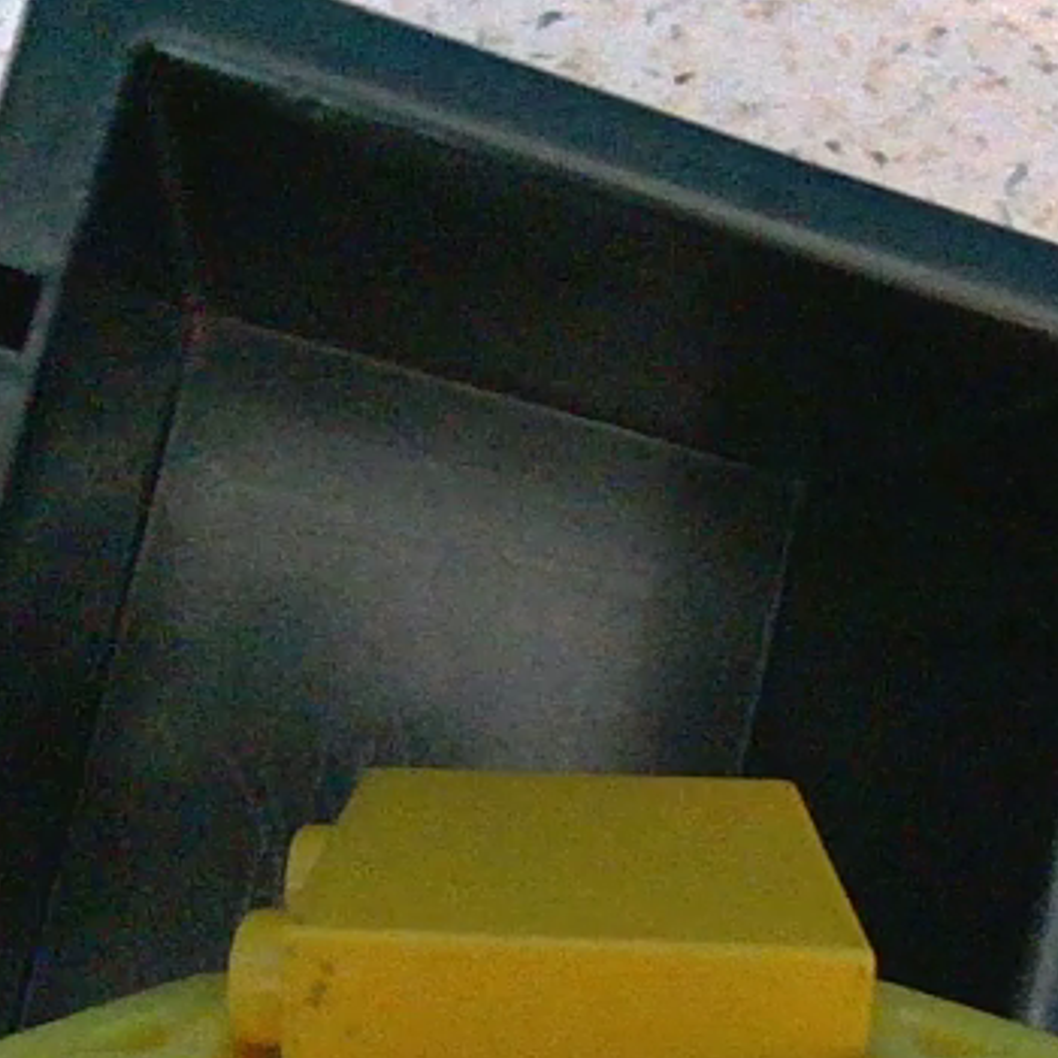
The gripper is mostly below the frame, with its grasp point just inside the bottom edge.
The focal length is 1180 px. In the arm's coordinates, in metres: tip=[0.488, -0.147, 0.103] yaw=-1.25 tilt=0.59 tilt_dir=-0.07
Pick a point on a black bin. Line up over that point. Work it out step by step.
Black bin: at (68, 488)
Where the gripper would land: (535, 1038)
Gap right in the picture ≈ -0.041 m
Gap up in the picture ≈ 0.047 m
Picture right, in the arm's axes = (cos(yaw), sin(yaw)) = (cos(-1.25), sin(-1.25)) = (0.315, -0.949)
Picture up, in the arm's axes = (-sin(yaw), cos(yaw)) = (0.949, 0.315)
Move = gap right · picture right + gap up · picture up = -0.041 · (0.315, -0.949) + 0.047 · (0.949, 0.315) = (0.032, 0.054) m
New position = tip + move = (0.488, -0.147) + (0.032, 0.054) = (0.520, -0.093) m
Distance to move = √(0.032² + 0.054²) = 0.063 m
Lined up already (within 0.02 m)? 0.063 ≥ 0.02, so no
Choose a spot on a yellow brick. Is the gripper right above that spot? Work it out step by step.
Yellow brick: at (578, 986)
Where the gripper would land: (535, 1038)
Gap right in the picture ≈ -0.002 m
Gap up in the picture ≈ 0.008 m
Picture right, in the arm's axes = (cos(yaw), sin(yaw)) = (cos(-1.25), sin(-1.25)) = (0.315, -0.949)
Picture up, in the arm's axes = (-sin(yaw), cos(yaw)) = (0.949, 0.315)
Move = gap right · picture right + gap up · picture up = -0.002 · (0.315, -0.949) + 0.008 · (0.949, 0.315) = (0.007, 0.004) m
New position = tip + move = (0.488, -0.147) + (0.007, 0.004) = (0.495, -0.143) m
Distance to move = √(0.007² + 0.004²) = 0.008 m
Lined up (within 0.02 m)? 0.008 < 0.02, so yes
